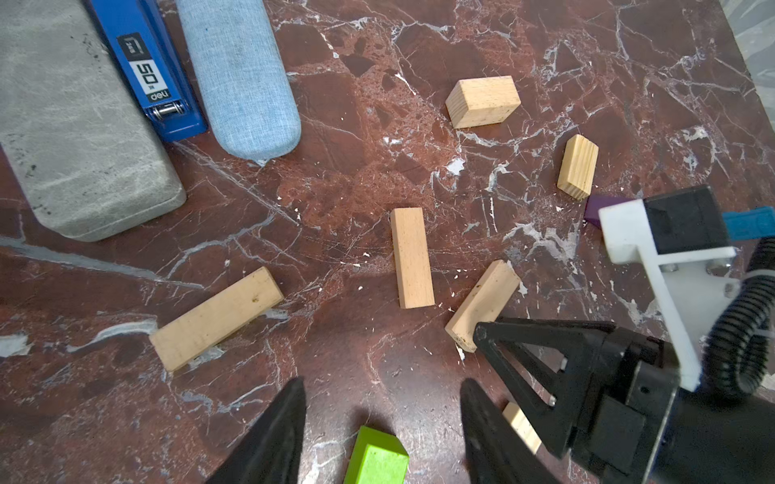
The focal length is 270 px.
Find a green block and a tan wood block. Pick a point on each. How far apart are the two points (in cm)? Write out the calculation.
Green block: at (380, 457), depth ≈ 16.9 cm
Tan wood block: at (232, 308), depth ≈ 18.0 cm
Gap in the image plane ≈ 13.0 cm
Depth gap = 18.0 − 16.9 = 1.1 cm
Straight-line distance = √(gap in the image plane² + depth gap²) = √(13.0² + 1.1²) = 13.0 cm
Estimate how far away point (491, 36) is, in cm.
31.1
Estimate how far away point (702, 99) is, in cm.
39.0
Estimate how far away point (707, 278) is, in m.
0.130
